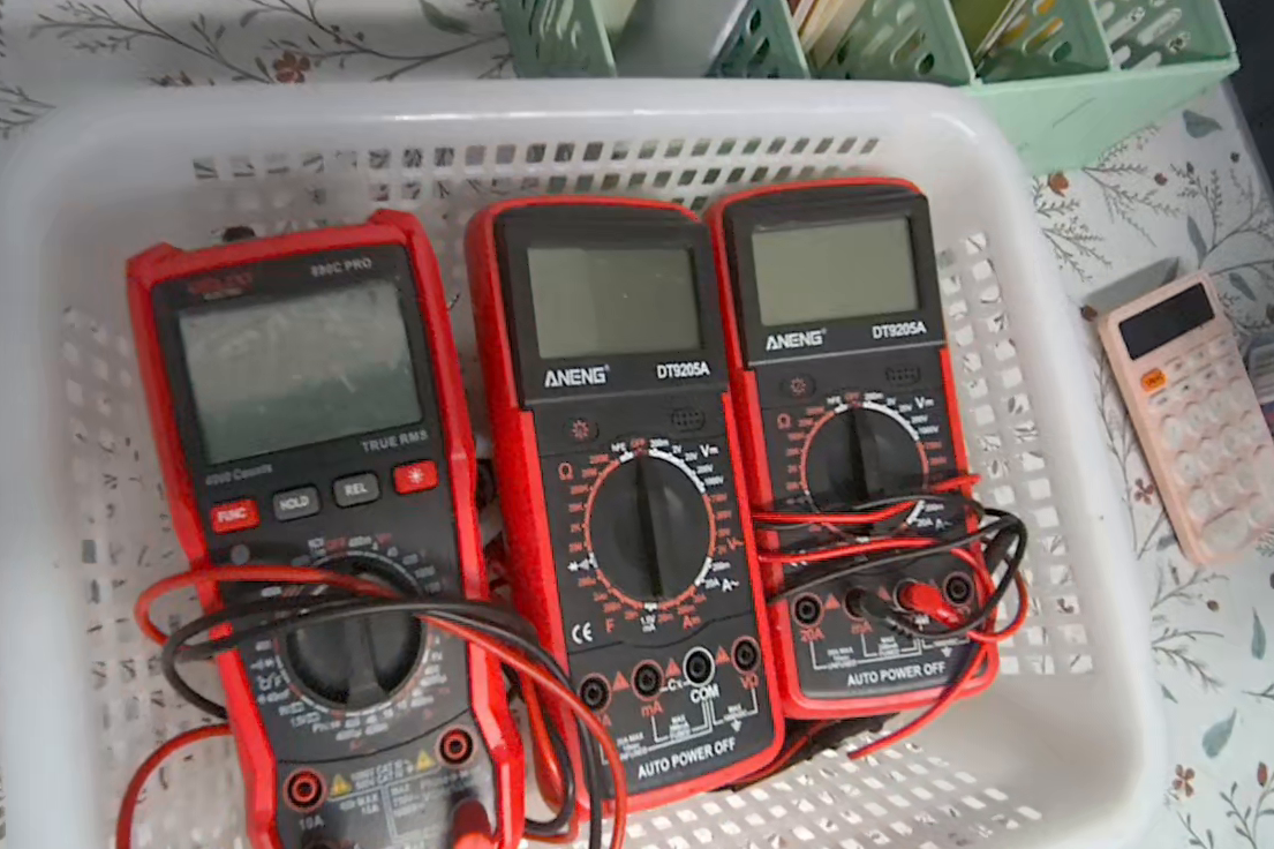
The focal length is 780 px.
Prompt: Hey, how wide's the red-and-black multimeter seen at column 632, row 562? A rough figure will do.
Response: around 3 inches

Prompt: Which of the two, the red meter seen at column 839, row 360 or the red-and-black multimeter seen at column 632, row 562, is further from the camera?
Response: the red meter

